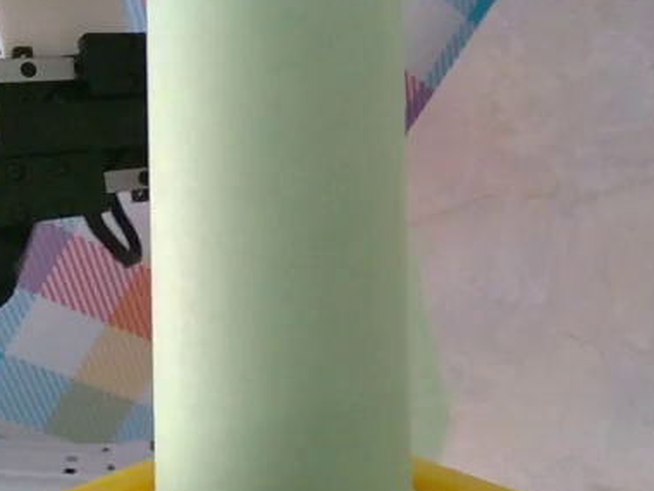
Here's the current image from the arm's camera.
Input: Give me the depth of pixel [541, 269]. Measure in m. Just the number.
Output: 0.507
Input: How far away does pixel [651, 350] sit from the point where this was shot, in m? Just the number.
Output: 0.410
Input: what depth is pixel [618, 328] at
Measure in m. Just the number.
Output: 0.433
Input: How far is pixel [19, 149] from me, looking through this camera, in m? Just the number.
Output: 0.240
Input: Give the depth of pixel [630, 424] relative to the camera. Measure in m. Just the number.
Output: 0.401
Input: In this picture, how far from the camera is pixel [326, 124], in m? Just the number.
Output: 0.054
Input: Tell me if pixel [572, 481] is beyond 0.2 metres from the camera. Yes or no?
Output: Yes.
